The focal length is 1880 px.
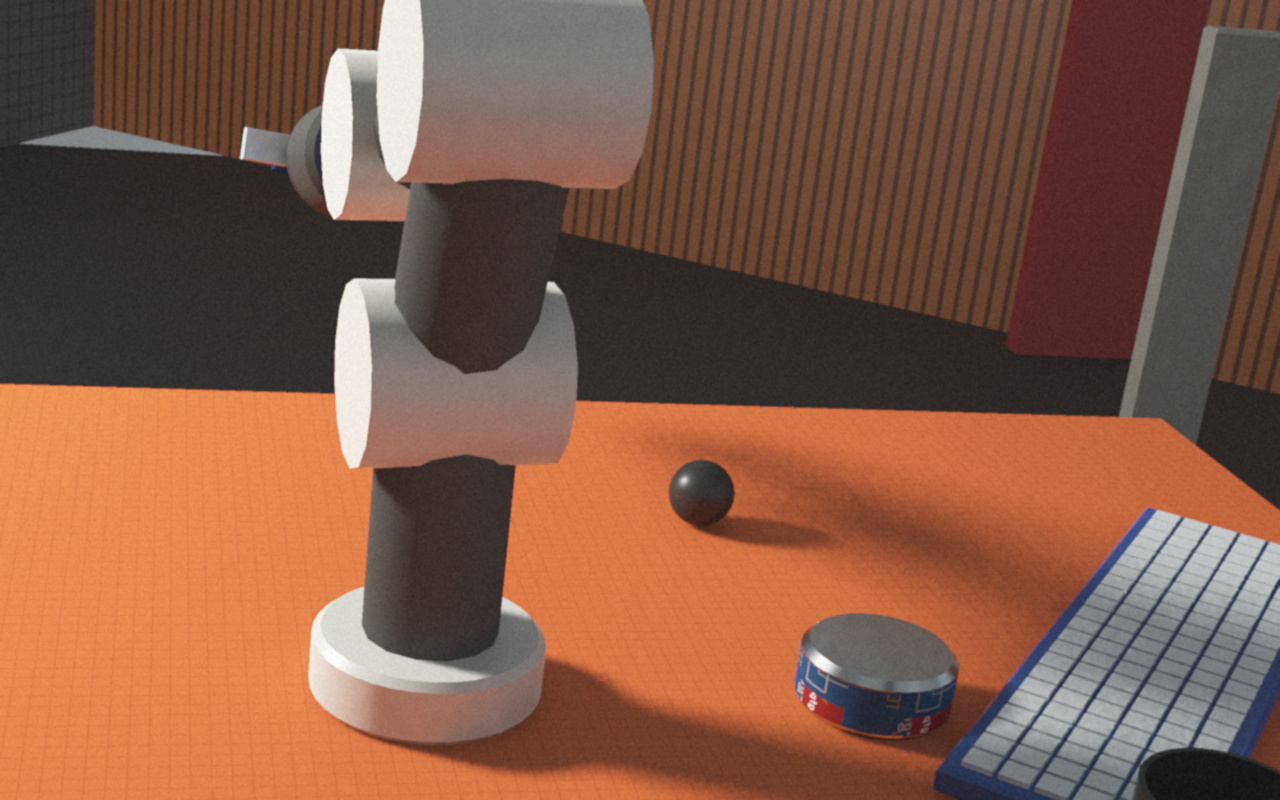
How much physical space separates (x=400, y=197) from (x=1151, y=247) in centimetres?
354.1

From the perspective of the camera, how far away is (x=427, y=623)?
926 millimetres

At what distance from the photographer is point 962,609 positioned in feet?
3.75

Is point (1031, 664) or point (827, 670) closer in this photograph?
point (827, 670)

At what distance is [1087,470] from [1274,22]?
117.98 inches

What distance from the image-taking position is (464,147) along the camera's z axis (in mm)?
779

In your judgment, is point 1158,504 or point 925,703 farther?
point 1158,504

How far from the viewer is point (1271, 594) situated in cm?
118.5

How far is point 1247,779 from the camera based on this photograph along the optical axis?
847 millimetres

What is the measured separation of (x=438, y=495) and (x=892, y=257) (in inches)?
146.89

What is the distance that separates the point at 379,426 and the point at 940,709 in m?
0.34

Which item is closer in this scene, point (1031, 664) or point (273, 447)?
point (1031, 664)

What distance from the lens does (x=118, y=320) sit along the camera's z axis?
383.1 centimetres

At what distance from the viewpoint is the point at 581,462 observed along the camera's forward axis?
1294mm

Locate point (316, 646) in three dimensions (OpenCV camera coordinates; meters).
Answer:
(-0.162, 0.123, 0.942)

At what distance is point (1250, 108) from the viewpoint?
2.25 metres

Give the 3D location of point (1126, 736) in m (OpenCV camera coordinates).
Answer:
(0.254, 0.175, 0.982)

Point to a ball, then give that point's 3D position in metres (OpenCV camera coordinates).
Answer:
[701, 492], at (0.039, 0.059, 1.191)
